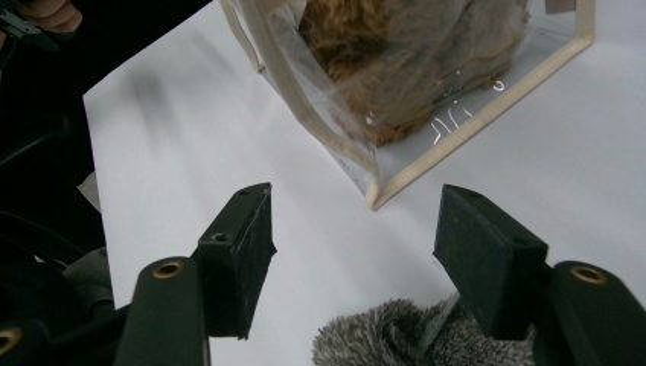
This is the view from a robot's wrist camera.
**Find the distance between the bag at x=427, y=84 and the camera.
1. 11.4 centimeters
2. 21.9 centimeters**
2

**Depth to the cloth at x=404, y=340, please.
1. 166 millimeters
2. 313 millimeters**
1

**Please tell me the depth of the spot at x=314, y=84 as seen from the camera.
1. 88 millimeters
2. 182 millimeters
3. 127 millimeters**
2

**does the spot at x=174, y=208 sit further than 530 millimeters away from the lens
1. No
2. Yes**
1

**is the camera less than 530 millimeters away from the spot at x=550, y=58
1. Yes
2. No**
1

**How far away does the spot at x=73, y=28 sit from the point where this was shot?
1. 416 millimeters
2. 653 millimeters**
1

